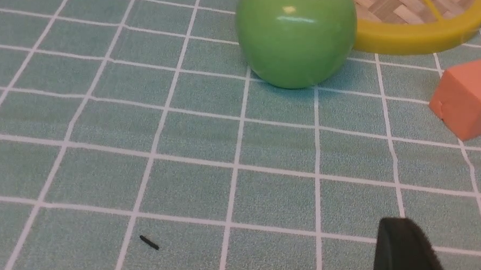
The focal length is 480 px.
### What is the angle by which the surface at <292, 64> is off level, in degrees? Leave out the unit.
86

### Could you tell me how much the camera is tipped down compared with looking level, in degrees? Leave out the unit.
47

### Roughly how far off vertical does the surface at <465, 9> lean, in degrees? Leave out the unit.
79

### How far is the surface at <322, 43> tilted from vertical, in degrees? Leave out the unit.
19

